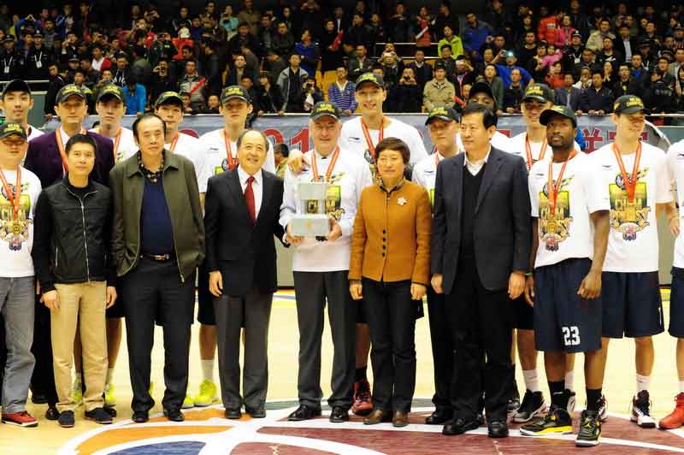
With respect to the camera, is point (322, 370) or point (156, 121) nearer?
point (156, 121)

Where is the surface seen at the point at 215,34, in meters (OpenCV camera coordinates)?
(-2.40, -3.67, 19.52)

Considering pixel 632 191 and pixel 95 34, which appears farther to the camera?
pixel 95 34

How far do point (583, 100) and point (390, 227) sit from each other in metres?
10.4

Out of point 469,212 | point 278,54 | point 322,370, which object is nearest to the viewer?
point 469,212

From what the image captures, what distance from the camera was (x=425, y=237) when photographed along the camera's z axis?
22.7ft

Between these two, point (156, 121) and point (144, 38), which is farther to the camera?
point (144, 38)

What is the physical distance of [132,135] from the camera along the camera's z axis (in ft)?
26.3

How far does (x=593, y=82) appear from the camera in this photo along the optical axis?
16.6 m

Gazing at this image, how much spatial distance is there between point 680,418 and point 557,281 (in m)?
1.33

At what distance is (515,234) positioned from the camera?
665 cm

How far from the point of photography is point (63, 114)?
24.6ft

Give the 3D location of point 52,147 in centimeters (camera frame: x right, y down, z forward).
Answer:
(-211, -58, 749)

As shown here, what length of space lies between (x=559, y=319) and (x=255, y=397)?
87.6 inches

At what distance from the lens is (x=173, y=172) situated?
7.22 metres

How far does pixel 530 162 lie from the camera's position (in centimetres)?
759

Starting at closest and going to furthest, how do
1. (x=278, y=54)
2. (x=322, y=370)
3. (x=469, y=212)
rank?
(x=469, y=212), (x=322, y=370), (x=278, y=54)

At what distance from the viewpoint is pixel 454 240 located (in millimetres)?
6715

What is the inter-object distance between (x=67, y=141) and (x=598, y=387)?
13.3ft

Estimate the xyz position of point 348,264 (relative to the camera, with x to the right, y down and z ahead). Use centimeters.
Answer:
(5, 26, 724)

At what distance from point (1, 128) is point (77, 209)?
0.82 meters

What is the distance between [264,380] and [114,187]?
5.67 ft

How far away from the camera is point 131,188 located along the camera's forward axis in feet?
23.4
